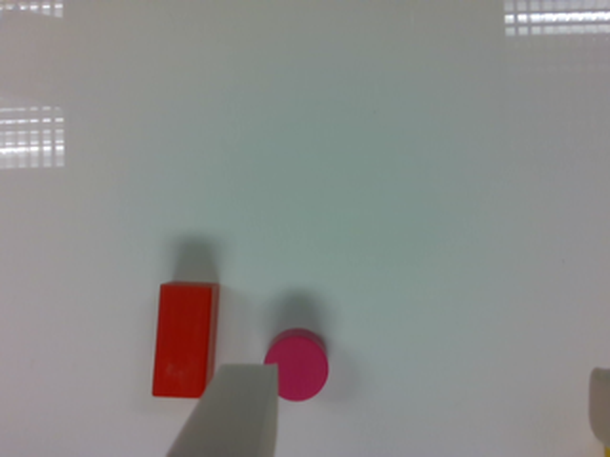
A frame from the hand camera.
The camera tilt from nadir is 2°.
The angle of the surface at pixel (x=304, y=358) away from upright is 88°.
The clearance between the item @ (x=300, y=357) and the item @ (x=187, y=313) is 1 in.
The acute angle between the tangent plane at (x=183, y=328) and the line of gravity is 89°.
